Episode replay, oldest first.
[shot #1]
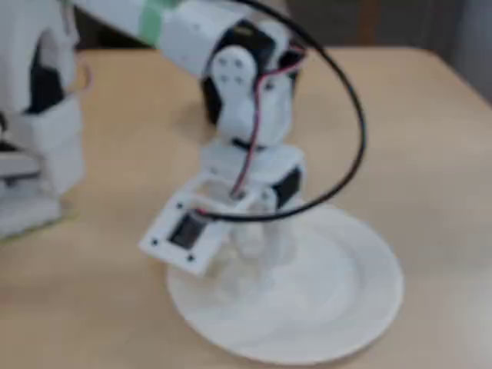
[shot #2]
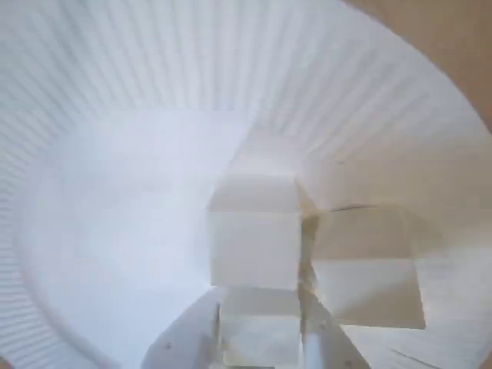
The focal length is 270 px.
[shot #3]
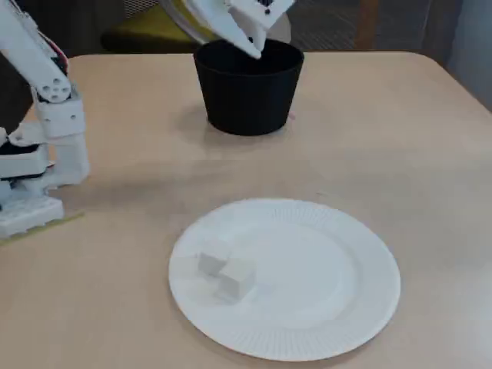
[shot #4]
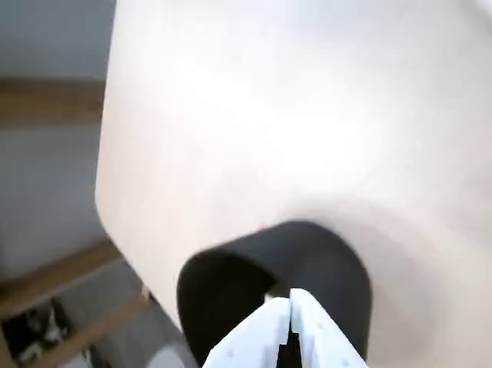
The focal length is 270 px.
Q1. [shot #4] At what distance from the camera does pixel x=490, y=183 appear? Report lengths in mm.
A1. 153 mm

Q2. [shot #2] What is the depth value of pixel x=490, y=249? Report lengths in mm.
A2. 98 mm

